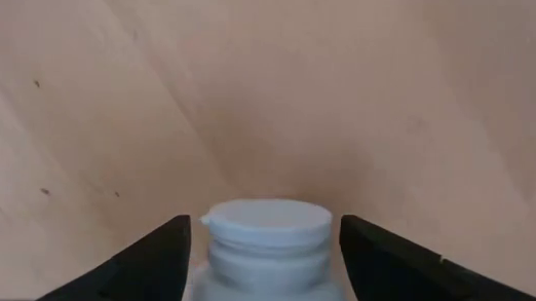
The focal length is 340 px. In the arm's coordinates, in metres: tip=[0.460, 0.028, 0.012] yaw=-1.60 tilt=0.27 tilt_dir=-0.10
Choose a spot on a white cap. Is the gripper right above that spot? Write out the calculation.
White cap: at (259, 223)
Spot straight below the gripper: (272, 230)
Error right in the image: about -0.005 m
Error up in the image: about 0.004 m
Image right, in the arm's axes = (cos(yaw), sin(yaw)) = (cos(-1.60), sin(-1.60)) = (-0.029, -1.000)
Image up, in the arm's axes = (-sin(yaw), cos(yaw)) = (1.000, -0.029)
Move = error right * image right + error up * image up = -0.005 * (-0.029, -1.000) + 0.004 * (1.000, -0.029) = (0.004, 0.005) m
Target = tip + move = (0.460, 0.028) + (0.004, 0.005) = (0.464, 0.033) m
Distance to move = sqrt(0.004^2 + 0.005^2) = 0.006 m
Lined up (within 0.02 m)? 0.006 < 0.02, so yes
